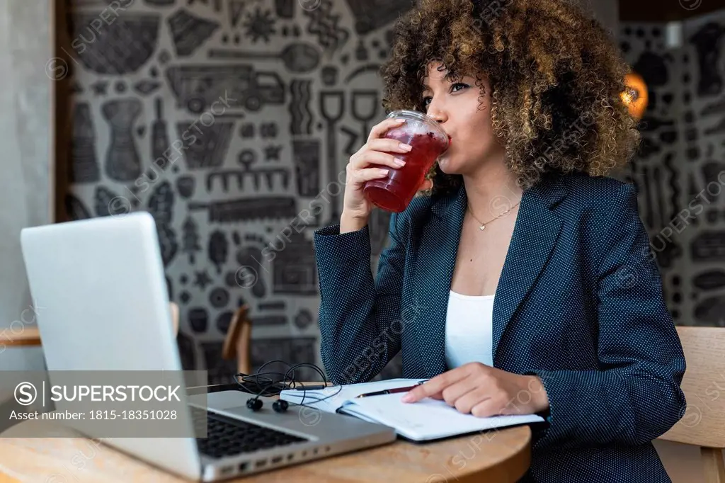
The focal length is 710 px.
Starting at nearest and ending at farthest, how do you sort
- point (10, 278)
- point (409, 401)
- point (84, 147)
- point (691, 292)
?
1. point (409, 401)
2. point (10, 278)
3. point (84, 147)
4. point (691, 292)

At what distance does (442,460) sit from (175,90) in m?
3.52

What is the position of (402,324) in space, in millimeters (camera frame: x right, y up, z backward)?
(84, -175, -1496)

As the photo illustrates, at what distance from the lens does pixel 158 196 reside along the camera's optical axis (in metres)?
3.93

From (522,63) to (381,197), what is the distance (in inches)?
16.6

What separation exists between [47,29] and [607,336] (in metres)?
3.33

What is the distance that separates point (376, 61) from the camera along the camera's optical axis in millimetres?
4172

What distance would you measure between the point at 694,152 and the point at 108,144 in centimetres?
382

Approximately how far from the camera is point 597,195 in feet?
4.52

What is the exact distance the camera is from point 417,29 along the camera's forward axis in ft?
5.30

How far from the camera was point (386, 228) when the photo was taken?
4.12 m

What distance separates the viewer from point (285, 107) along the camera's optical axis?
4.07 metres

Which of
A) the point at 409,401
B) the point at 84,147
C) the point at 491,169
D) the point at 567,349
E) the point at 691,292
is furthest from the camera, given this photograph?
the point at 691,292

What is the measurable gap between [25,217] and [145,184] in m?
0.67

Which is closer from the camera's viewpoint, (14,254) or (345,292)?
(345,292)

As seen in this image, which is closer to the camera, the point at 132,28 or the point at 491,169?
the point at 491,169

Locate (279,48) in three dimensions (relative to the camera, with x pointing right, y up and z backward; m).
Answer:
(-0.48, 1.11, -4.08)

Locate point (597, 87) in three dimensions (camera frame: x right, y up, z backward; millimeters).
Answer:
(499, 327, -1514)

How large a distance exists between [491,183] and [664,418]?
0.61 m

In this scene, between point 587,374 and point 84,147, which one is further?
point 84,147

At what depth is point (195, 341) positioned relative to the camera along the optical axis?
3.98 meters

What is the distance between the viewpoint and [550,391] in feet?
3.51

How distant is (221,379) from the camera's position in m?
3.97
